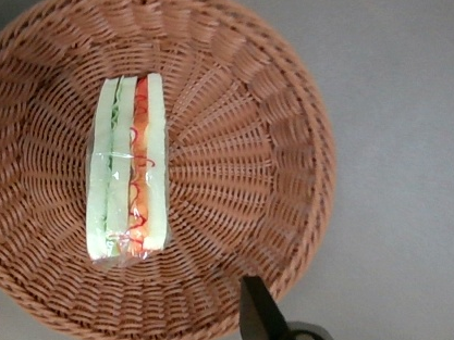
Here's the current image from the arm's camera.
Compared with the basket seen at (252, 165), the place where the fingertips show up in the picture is lower.
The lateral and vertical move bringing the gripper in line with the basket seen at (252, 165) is 8 cm to the right and 0 cm up.
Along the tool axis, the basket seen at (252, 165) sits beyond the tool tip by 19 cm.
